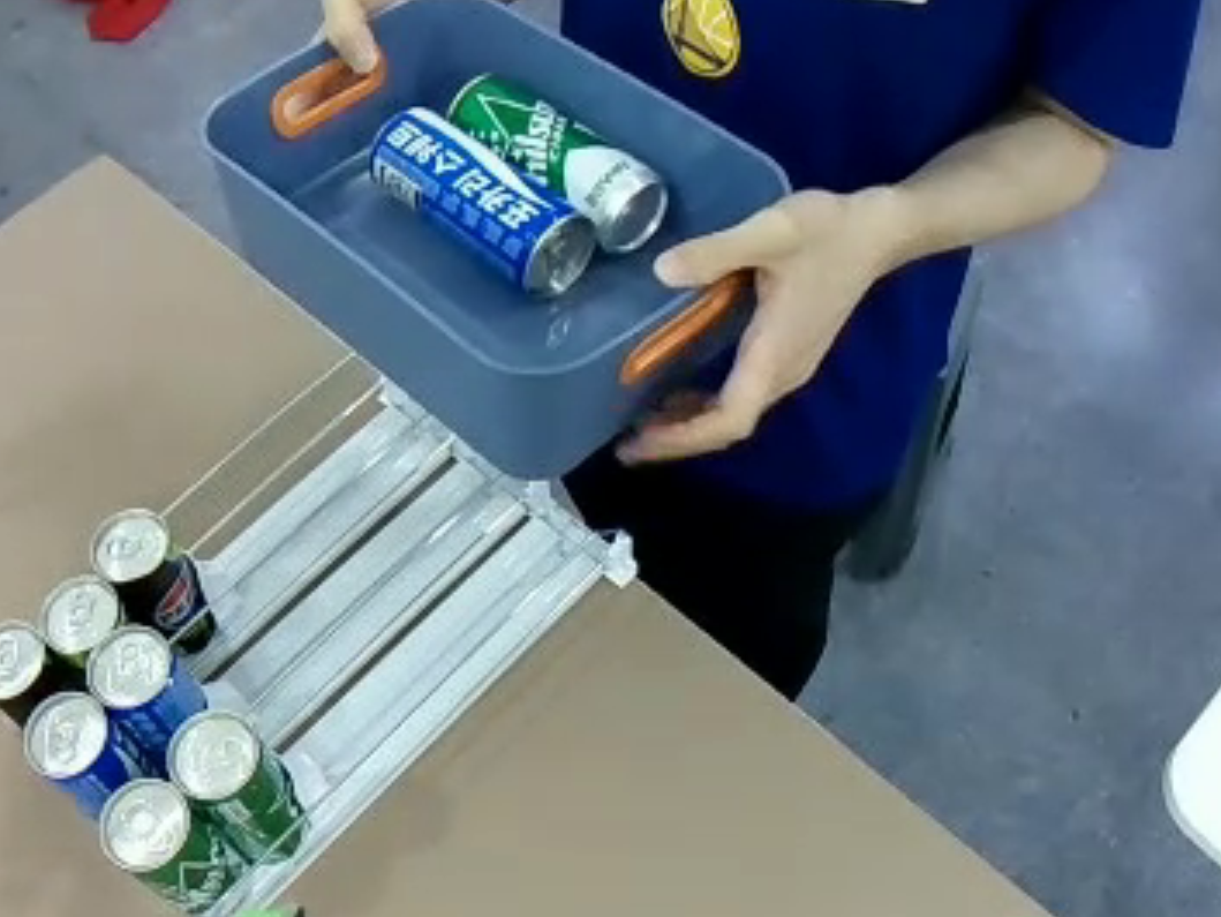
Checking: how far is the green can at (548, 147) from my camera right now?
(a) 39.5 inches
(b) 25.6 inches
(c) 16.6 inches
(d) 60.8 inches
b
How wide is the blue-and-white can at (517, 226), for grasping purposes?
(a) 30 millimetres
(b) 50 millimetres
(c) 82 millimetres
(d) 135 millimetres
b
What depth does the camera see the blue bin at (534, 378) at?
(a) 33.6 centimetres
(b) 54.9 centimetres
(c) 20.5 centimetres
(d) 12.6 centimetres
b
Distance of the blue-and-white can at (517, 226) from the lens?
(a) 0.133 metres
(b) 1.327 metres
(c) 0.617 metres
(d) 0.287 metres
c
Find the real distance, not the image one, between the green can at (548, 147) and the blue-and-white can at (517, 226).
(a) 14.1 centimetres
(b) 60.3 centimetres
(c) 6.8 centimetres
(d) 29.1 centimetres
c
